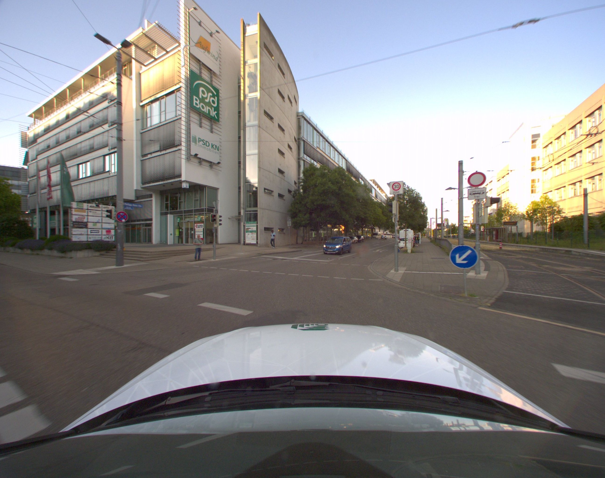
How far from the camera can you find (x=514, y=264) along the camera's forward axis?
1278cm

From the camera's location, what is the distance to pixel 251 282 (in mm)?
8325

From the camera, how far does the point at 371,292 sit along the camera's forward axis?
6.45 m

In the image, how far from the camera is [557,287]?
6818 millimetres

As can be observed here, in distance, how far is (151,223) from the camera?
96.1ft

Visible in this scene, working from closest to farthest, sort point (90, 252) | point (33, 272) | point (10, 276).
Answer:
point (10, 276), point (33, 272), point (90, 252)

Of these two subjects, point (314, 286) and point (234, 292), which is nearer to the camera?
point (234, 292)

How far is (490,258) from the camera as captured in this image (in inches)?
646

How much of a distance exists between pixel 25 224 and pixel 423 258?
44.9 meters

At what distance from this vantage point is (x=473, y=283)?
24.3ft

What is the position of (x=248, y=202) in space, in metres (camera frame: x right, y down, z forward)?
(-6.77, -4.02, 26.46)

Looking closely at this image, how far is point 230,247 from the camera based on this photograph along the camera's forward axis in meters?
22.0

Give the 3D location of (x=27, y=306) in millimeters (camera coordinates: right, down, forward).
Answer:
(-6660, 1620, 5396)

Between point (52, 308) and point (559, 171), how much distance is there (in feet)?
216

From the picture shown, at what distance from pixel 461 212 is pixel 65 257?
28947 millimetres

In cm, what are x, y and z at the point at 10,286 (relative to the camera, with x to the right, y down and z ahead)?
(-1033, 166, 789)

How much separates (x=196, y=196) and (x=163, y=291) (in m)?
21.5

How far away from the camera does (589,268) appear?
36.0ft

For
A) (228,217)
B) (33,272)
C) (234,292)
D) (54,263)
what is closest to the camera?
(234,292)

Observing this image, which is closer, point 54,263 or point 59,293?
point 59,293

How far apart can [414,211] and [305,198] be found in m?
12.7

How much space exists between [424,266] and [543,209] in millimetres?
32008
